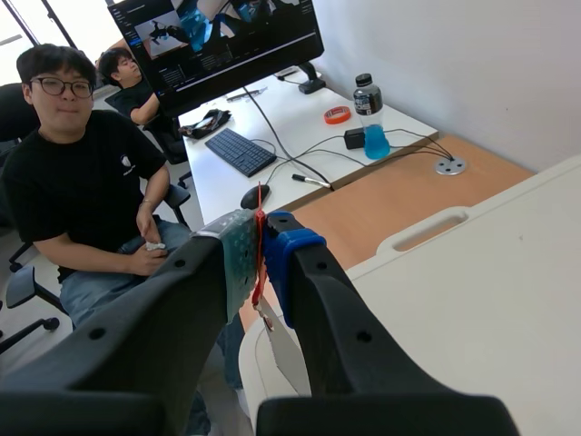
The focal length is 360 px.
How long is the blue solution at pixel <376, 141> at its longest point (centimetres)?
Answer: Somewhere around 9.2cm.
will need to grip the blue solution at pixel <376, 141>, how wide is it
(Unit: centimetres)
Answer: Roughly 6.1cm.
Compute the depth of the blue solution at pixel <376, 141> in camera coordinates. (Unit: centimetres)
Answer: 95.1cm from the camera.
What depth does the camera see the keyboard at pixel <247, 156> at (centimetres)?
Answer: 118.0cm or so.
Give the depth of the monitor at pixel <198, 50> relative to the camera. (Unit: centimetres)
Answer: Close to 115.3cm.
